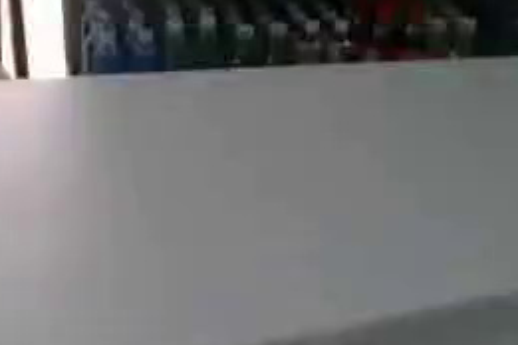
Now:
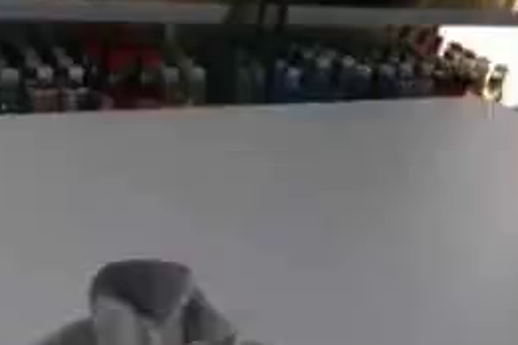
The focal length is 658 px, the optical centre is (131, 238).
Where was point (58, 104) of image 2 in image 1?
[322, 56]
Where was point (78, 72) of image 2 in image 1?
[344, 25]
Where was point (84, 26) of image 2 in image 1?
out of view
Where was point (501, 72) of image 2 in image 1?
out of view
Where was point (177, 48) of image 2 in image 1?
out of view
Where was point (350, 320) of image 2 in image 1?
out of view
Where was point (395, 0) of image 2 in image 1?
out of view
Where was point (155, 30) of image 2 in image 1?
out of view
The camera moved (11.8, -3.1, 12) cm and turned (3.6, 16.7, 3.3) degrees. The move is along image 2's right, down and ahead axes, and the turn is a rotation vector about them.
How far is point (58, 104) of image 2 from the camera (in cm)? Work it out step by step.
Same point in image 1: (322, 56)
Lens distortion: small
Without the rotation = (322, 56) rotated by (-3.6, -16.7, -3.3) degrees = (115, 101)
Disparity in x = 115 - 58 = 57 px
Pixels from centre = 115 - 131 = -16 px
Depth = (focal length · move right - pixels from centre · move ahead) / disparity = (658 · 11.8 - (-16) · 12) / 57 = (7764.4 - (-192)) / 57 = 7956.4 / 57 = 139.6 cm
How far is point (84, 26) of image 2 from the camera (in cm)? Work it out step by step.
Same point in image 1: out of view, so can't triangulate
Depth ≈ 149.6 cm
